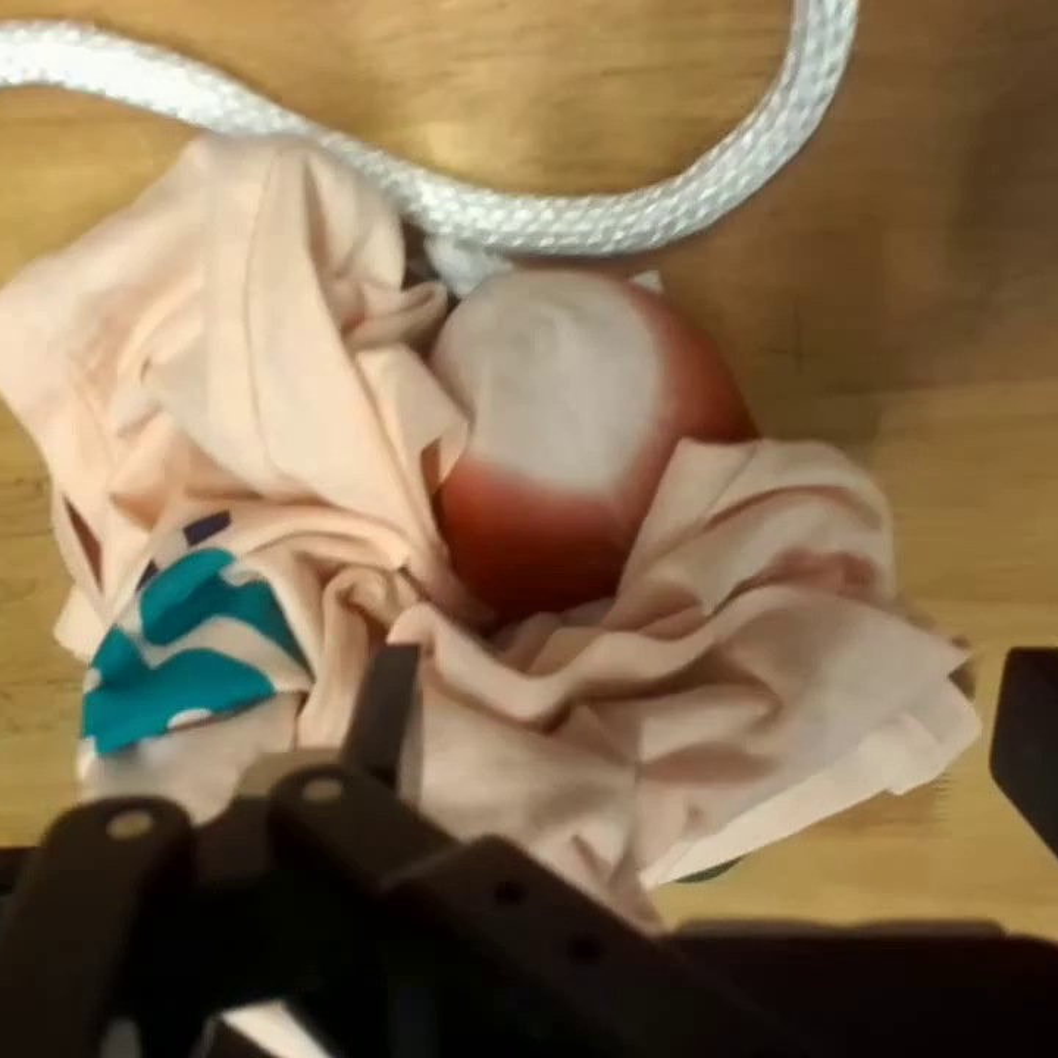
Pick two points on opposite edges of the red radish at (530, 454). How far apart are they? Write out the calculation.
Physical span ≈ 6.8 cm
Edges: (448, 546), (667, 304)
Span in the image = √((667 − 448)² + (546 − 304)²) = 326 px
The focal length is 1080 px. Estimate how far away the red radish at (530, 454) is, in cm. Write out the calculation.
Distance from the camera = focal length × physical span / span in the image = 1080 × 6.8 / 326 = 22.5 cm
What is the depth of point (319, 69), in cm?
24.4
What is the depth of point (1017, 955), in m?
0.093
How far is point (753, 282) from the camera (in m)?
0.259
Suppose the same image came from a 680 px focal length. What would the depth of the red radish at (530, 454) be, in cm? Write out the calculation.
Distance from the camera = focal length × physical span / span in the image = 680 × 6.8 / 326 = 14.2 cm
